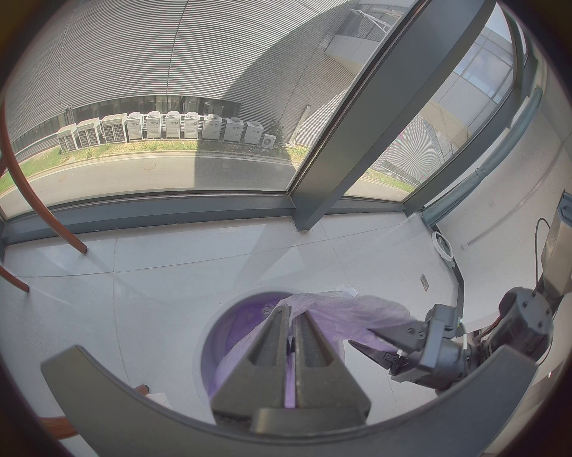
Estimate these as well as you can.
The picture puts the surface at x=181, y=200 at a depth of 42.0 cm.
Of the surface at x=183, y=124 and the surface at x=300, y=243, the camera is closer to the surface at x=183, y=124.
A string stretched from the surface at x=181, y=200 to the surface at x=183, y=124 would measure 22.5 cm.
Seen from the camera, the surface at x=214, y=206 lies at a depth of 46.2 cm.
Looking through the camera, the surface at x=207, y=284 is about 37.9 cm away.
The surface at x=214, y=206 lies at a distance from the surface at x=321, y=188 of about 34.4 cm.
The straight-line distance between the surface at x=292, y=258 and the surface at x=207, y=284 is 29.0 cm.
